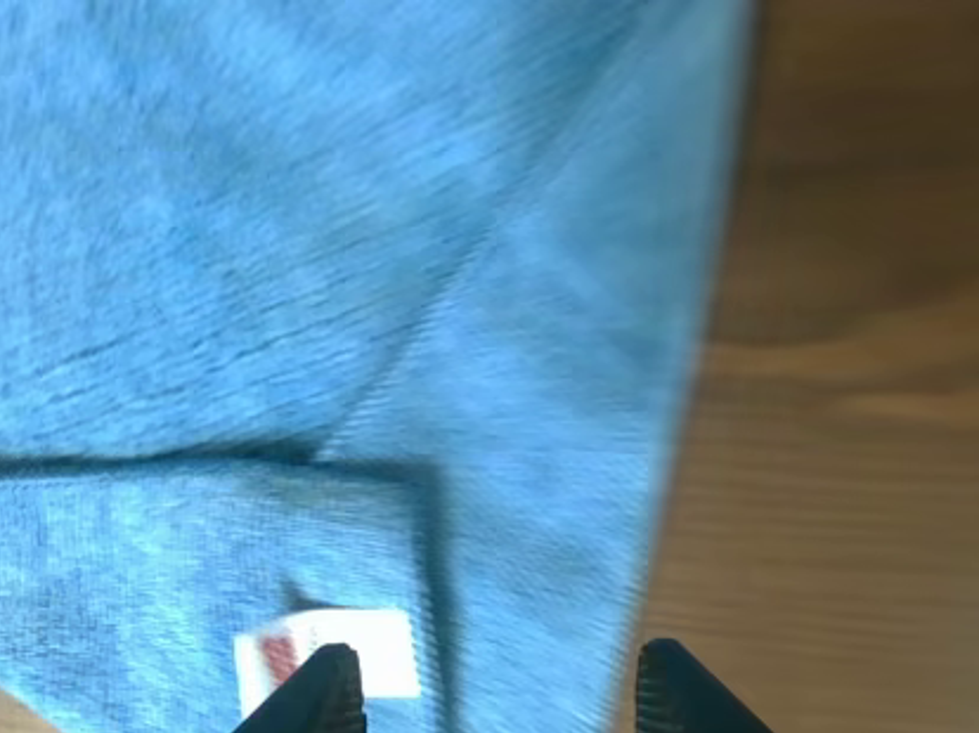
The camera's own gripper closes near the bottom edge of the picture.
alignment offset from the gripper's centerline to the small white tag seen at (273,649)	5.5 cm to the left / 6.1 cm down
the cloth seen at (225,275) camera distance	18.1 cm
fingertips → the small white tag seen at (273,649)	11.4 cm
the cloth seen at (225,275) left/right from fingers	6.3 cm to the left
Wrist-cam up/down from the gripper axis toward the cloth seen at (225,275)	up
